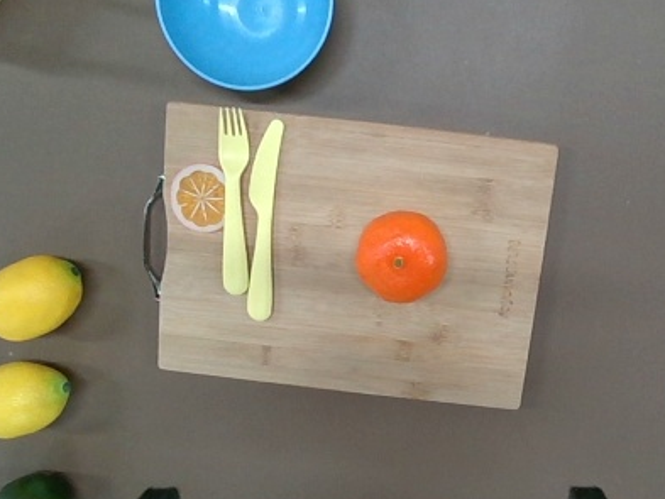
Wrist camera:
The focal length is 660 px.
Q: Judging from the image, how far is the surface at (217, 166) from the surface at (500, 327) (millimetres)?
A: Roughly 280 millimetres.
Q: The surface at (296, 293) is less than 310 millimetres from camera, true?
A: No.
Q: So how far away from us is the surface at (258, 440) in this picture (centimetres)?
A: Roughly 62.9 centimetres.
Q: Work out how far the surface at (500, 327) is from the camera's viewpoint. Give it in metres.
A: Roughly 0.564 metres.
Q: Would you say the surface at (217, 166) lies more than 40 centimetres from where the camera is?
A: Yes.
